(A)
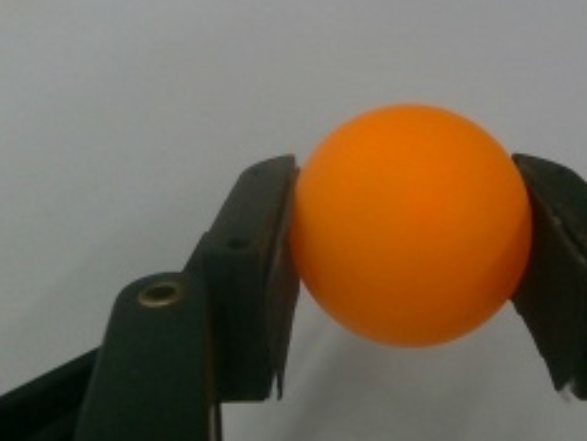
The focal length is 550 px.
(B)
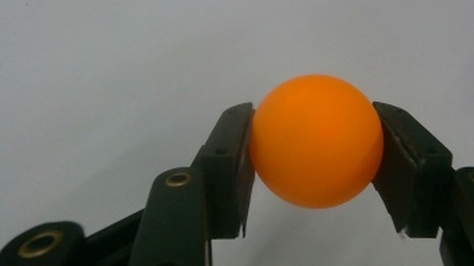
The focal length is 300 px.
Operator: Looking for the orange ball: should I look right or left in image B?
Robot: right
